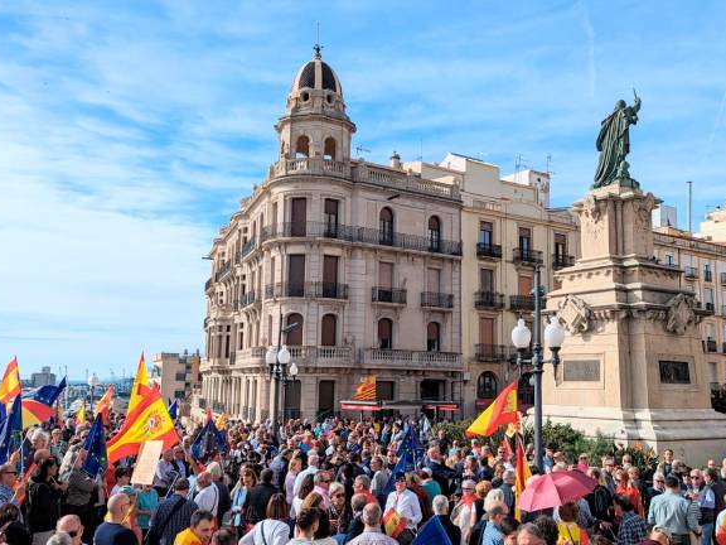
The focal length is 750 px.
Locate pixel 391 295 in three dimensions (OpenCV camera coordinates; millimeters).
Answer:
(1428, 1172, 37611)

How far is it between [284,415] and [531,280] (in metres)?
17.9

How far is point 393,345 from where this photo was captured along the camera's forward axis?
37.6 metres

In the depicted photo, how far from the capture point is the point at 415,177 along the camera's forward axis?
1564 inches

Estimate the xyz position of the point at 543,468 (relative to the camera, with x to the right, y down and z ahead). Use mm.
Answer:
(2695, 2920, 11110)

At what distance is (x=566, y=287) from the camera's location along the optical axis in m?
18.4

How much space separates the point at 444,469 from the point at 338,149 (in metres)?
28.5

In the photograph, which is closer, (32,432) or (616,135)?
(32,432)

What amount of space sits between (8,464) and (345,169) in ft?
100

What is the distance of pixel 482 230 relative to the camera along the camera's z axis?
4146 cm

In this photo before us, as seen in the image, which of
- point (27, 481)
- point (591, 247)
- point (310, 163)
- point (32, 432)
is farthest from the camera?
point (310, 163)

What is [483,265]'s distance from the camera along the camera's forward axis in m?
41.0

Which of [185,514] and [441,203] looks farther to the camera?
[441,203]

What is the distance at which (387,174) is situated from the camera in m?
38.8

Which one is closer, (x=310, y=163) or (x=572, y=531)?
(x=572, y=531)

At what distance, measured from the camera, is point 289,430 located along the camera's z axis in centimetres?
2281

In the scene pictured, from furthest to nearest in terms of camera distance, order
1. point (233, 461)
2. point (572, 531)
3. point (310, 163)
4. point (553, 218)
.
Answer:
point (553, 218), point (310, 163), point (233, 461), point (572, 531)

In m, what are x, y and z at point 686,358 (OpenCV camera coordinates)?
(7.37, 1.97, 16.96)

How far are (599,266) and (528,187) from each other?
1166 inches

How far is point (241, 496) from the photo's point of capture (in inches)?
344

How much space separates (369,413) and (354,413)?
0.74m

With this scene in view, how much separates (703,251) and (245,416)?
1196 inches

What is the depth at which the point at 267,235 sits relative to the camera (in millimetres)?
37090
